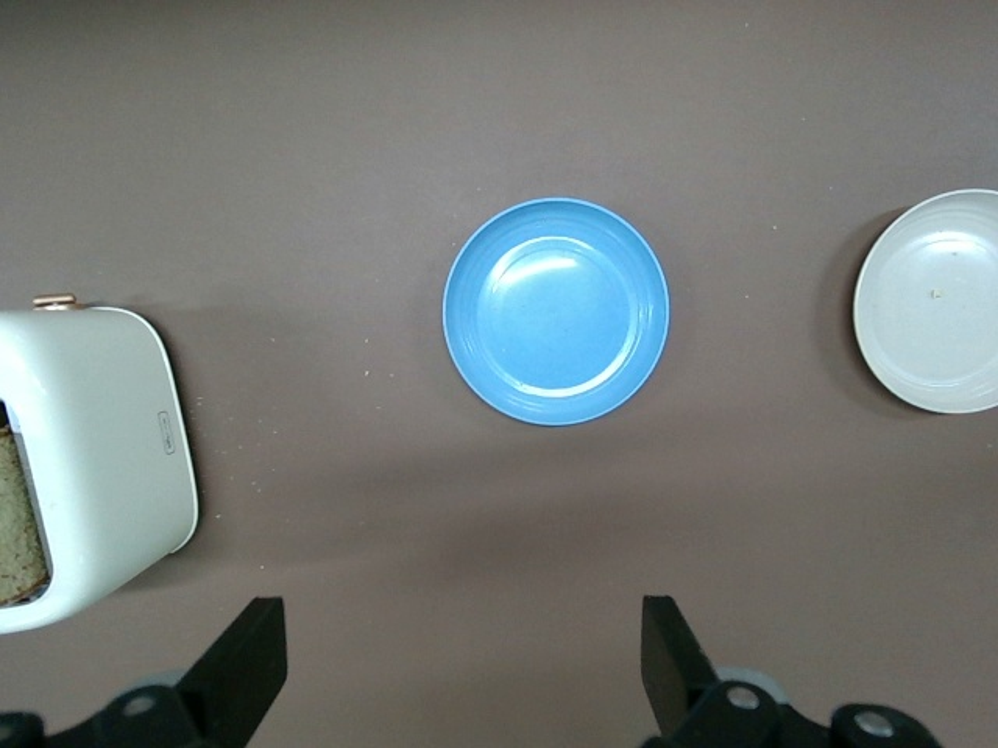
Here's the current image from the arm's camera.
What's the sideways correction so the jaws line up with the toaster near (88,390) in inches?
Answer:
11.4 left
What's the sideways correction so the jaws line up with the blue plate near (555,295) in inches?
Answer:
2.2 right
how far away is the blue plate near (555,295) from the camera in this shot
I need it in inches.
Answer:
21.4
Along the gripper's pointing direction, would the toaster near (88,390) lie beyond a 5 in advance? Yes or no?
Answer:
yes
In the wrist camera's image, what's the vertical gap between the blue plate near (555,295) and the gripper's pointing direction in inches?
Answer:
4.1 up
